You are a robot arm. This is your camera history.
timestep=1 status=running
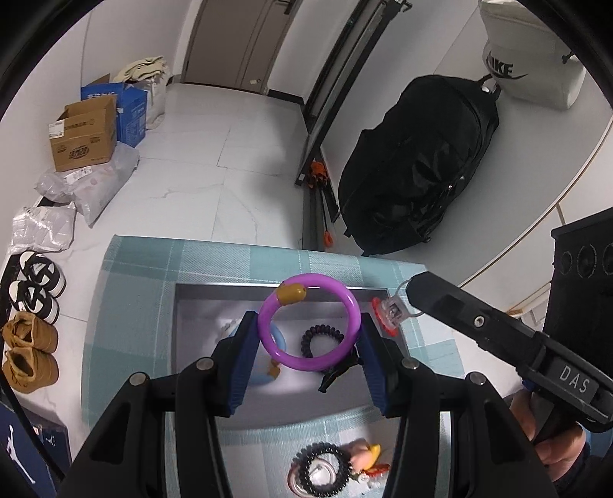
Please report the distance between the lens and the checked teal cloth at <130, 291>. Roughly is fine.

7 inches

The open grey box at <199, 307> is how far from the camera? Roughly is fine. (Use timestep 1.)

7 inches

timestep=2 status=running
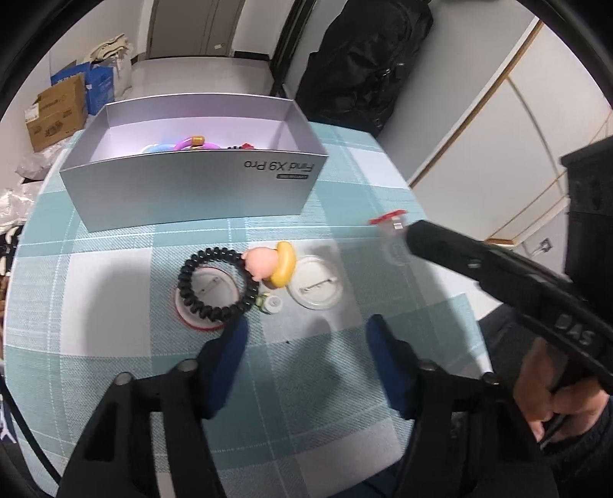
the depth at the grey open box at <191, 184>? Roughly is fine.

5 inches

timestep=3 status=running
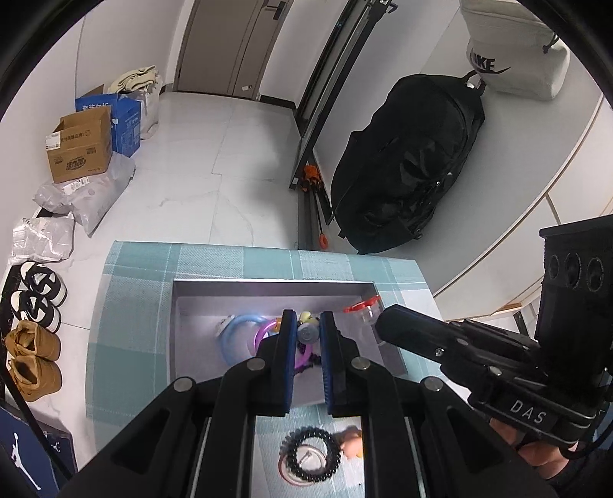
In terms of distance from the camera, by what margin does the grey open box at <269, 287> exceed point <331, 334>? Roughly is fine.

4 inches

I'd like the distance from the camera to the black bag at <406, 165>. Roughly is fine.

15 inches

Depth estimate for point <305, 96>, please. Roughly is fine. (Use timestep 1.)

71 inches

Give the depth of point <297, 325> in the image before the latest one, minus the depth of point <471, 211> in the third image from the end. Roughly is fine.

-10 inches

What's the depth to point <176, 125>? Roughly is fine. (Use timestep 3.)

46 inches

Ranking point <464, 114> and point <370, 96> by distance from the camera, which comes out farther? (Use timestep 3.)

Point <370, 96>

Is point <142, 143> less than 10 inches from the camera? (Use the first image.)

No

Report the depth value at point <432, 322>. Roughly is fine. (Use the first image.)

11 inches

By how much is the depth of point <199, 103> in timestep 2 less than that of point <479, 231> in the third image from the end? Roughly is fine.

9 inches

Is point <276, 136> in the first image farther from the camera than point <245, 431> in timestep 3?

Yes

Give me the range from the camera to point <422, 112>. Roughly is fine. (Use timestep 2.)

14 inches

